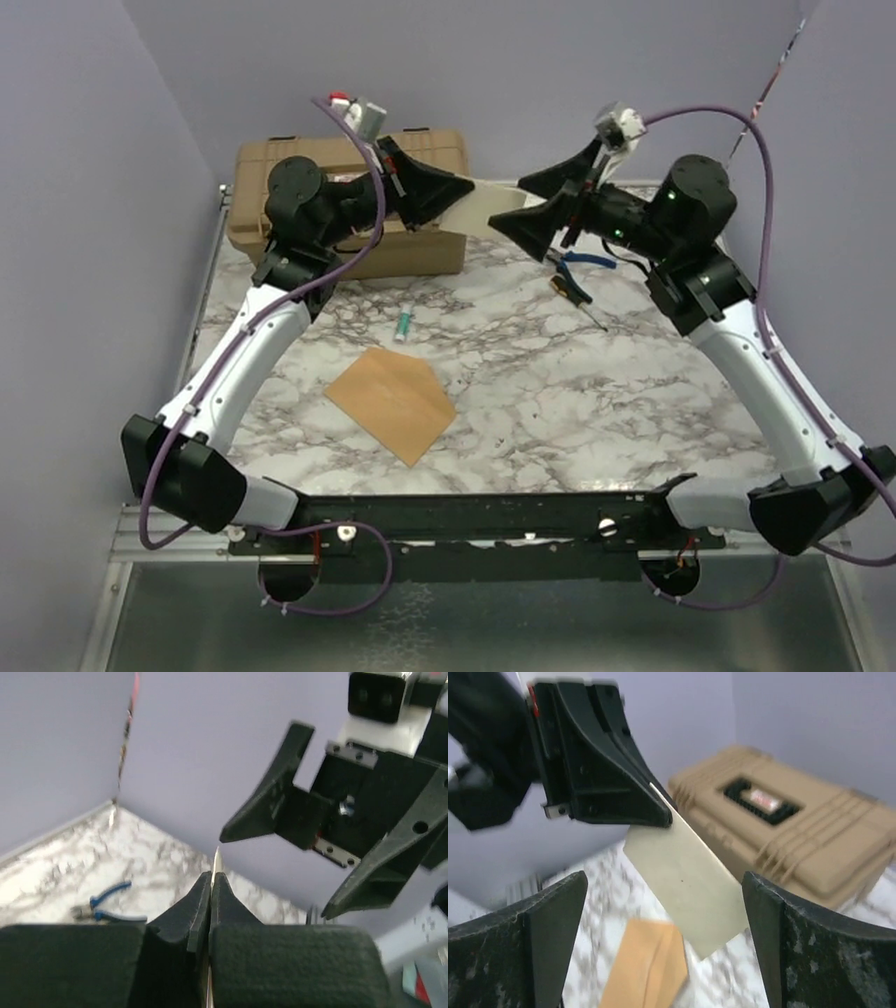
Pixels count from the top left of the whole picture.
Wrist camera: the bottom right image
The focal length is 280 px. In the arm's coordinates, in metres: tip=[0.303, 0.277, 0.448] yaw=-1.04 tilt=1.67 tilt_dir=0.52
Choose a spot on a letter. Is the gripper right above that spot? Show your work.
Letter: at (690, 878)
Spot straight below the gripper: (684, 936)
Gap right in the picture ≈ 0.010 m
Gap up in the picture ≈ 0.023 m
Picture right, in the arm's axes = (cos(yaw), sin(yaw)) = (cos(-1.04), sin(-1.04)) = (0.506, -0.862)
Picture up, in the arm's axes = (-sin(yaw), cos(yaw)) = (0.862, 0.506)
Move = gap right × picture right + gap up × picture up = 0.010 × (0.506, -0.862) + 0.023 × (0.862, 0.506) = (0.025, 0.003) m
Target = tip + move = (0.303, 0.277) + (0.025, 0.003) = (0.328, 0.280) m
Distance to move = √(0.025² + 0.003²) = 0.025 m
Lined up (within 0.02 m)? 0.025 ≥ 0.02, so no
